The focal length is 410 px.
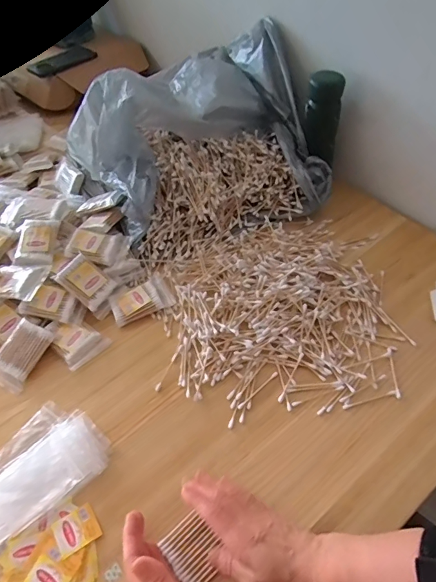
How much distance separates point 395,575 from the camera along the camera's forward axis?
12.38 inches

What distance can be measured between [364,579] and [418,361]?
0.265 m

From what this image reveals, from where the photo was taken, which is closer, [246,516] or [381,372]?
[246,516]

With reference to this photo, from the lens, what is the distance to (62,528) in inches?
16.73

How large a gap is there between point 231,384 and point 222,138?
40.1 centimetres

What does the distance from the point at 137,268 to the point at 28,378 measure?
213 mm

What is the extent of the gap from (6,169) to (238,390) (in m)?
0.626

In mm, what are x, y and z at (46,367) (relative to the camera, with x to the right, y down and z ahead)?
(-226, 100, 542)

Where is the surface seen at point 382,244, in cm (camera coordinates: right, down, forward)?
(24.7, -6.9, 61.8)

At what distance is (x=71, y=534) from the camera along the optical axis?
1.380 feet

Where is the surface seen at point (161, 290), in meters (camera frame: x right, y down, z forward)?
(-0.082, 0.000, 0.599)

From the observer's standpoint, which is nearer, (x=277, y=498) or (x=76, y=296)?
(x=277, y=498)

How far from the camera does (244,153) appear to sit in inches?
26.64

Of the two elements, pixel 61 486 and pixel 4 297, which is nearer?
pixel 61 486

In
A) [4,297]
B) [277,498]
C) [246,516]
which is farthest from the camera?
[4,297]

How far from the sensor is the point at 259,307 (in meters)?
0.563

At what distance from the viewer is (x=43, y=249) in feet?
1.970

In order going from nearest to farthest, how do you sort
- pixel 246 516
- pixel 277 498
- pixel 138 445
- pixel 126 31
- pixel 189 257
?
pixel 246 516 → pixel 277 498 → pixel 138 445 → pixel 189 257 → pixel 126 31

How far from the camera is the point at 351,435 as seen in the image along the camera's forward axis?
46.8 cm

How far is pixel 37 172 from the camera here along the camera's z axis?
2.563ft

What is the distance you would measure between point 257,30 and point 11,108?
619 millimetres

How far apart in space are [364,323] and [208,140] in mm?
386

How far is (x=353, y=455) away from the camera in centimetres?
45.5
